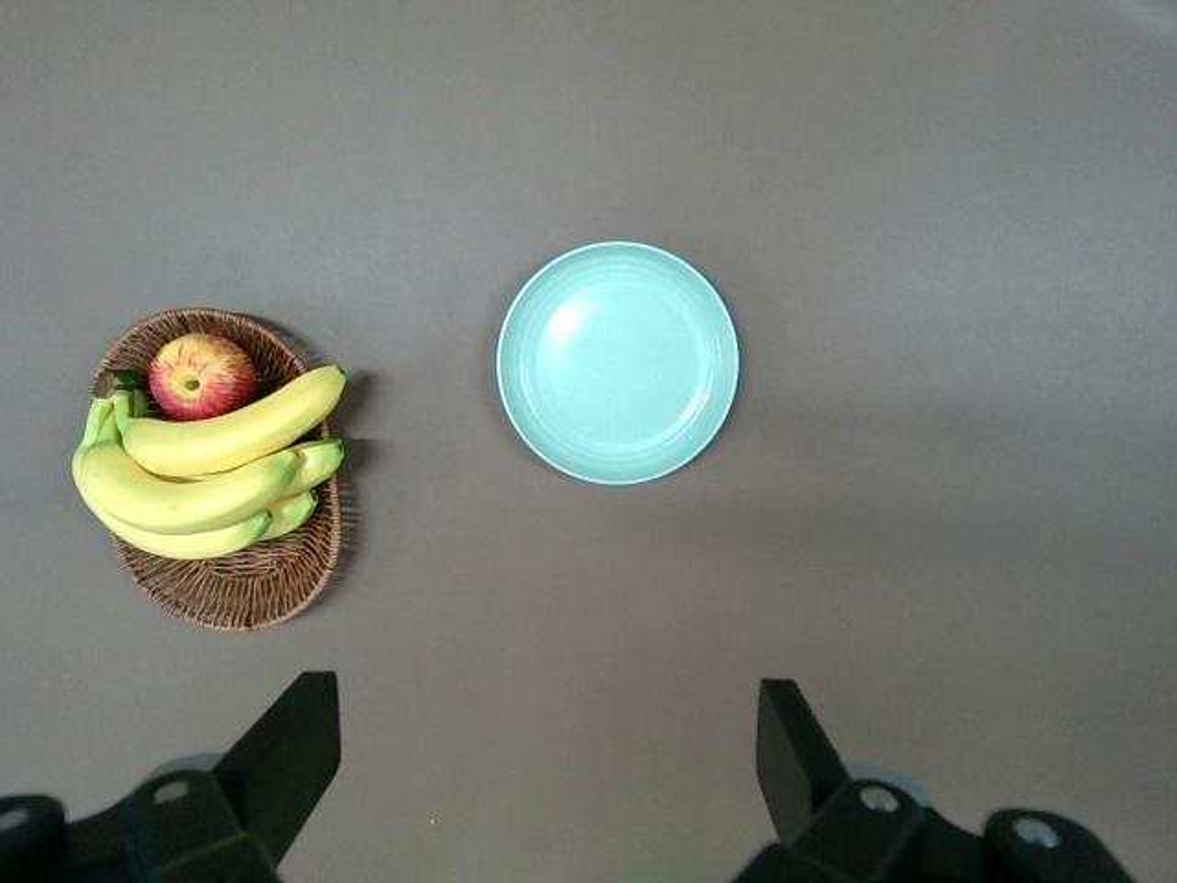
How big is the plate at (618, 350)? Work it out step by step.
Physical size: about 19.8 cm
Opposite edges: (617, 241), (617, 482)
Size in the image = 482 - 241 = 241 px
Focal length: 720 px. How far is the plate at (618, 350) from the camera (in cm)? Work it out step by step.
Depth = focal length * physical size / size in the image = 720 * 19.8 / 241 = 59.2 cm
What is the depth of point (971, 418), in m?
0.61
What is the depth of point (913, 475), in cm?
61.9
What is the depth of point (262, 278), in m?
0.61
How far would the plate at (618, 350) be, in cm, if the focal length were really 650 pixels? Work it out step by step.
Depth = focal length * physical size / size in the image = 650 * 19.8 / 241 = 53.4 cm
